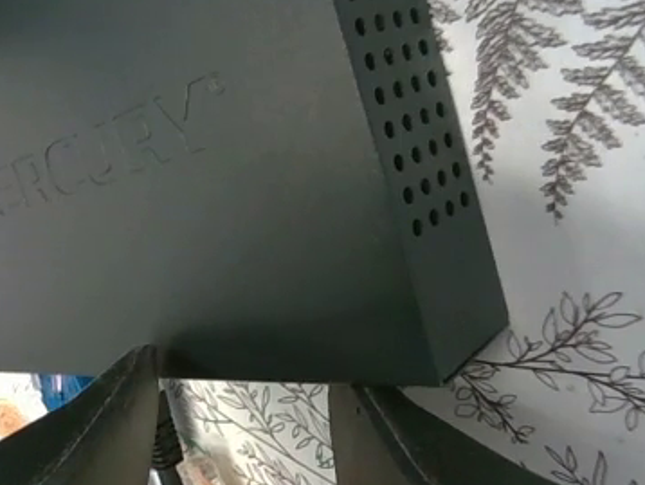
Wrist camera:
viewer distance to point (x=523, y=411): 12.9 cm
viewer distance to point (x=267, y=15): 10.5 cm
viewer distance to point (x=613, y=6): 10.1 cm
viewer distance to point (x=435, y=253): 11.0 cm
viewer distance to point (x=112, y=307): 15.5 cm
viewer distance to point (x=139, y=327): 15.1 cm
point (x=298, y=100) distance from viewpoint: 10.7 cm
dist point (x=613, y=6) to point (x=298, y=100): 4.5 cm
